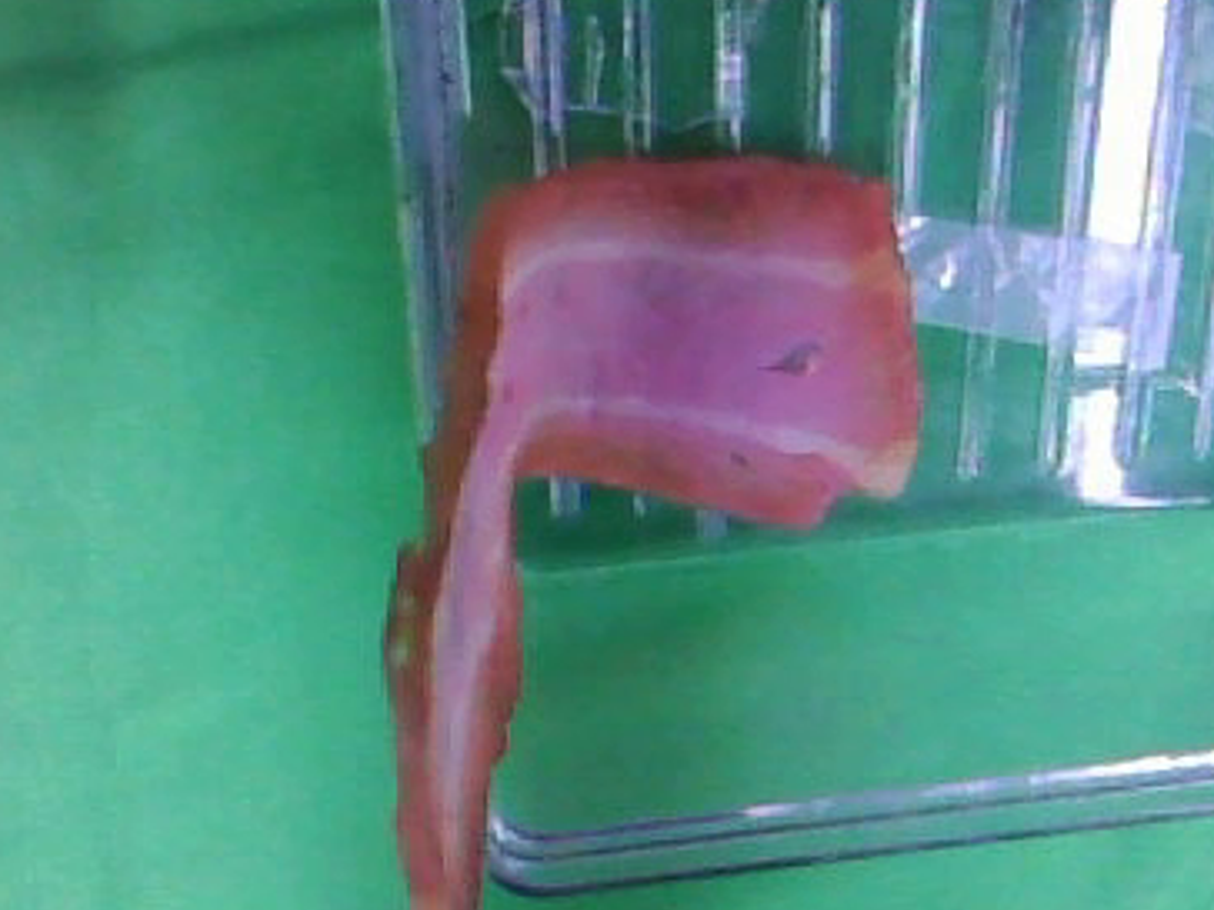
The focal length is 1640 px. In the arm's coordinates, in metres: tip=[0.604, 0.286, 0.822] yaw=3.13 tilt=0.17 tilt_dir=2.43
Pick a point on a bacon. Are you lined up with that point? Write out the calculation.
Bacon: pixel (682, 328)
Where the gripper would land: (498, 289)
Offset right in the image ≈ 0.024 m
Offset up in the image ≈ -0.012 m
Image right, in the arm's axes = (cos(yaw), sin(yaw)) = (cos(3.13), sin(3.13)) = (-1.000, 0.012)
Image up, in the arm's axes = (-sin(yaw), cos(yaw)) = (-0.012, -1.000)
Move = offset right · image right + offset up · image up = 0.024 · (-1.000, 0.012) + (-0.012) · (-0.012, -1.000) = (-0.024, 0.012) m
New position = tip + move = (0.604, 0.286) + (-0.024, 0.012) = (0.580, 0.298) m
Distance to move = √((-0.024)² + 0.012²) = 0.027 m
Lined up (within 0.02 m)? 0.027 ≥ 0.02, so no
